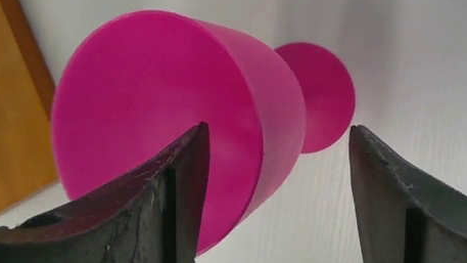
The remaining forward travel before the fingers are even with the pink cup @ column 165, row 72 is four centimetres.
